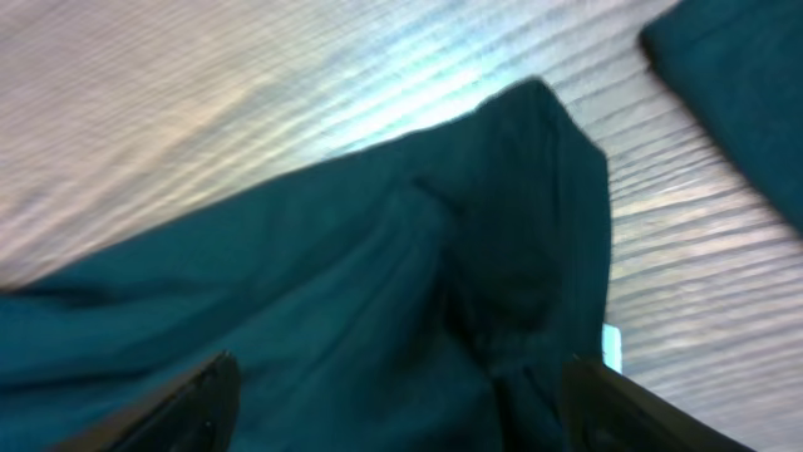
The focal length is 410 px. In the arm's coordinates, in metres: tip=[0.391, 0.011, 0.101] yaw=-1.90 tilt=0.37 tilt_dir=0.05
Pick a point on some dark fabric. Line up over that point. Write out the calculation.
Dark fabric: at (392, 278)
Where the gripper would land: (429, 275)
Offset right in the image ≈ -0.019 m
Offset up in the image ≈ -0.002 m
Image right, in the arm's axes = (cos(yaw), sin(yaw)) = (cos(-1.90), sin(-1.90)) = (-0.323, -0.946)
Image up, in the arm's axes = (-sin(yaw), cos(yaw)) = (0.946, -0.323)
Move = offset right × image right + offset up × image up = -0.019 × (-0.323, -0.946) + (-0.002) × (0.946, -0.323) = (0.004, 0.019) m
Target = tip + move = (0.391, 0.011) + (0.004, 0.019) = (0.395, 0.030) m
Distance to move = √(0.004² + 0.019²) = 0.019 m
Lined up before moving (within 0.02 m)? 0.019 < 0.02, so yes
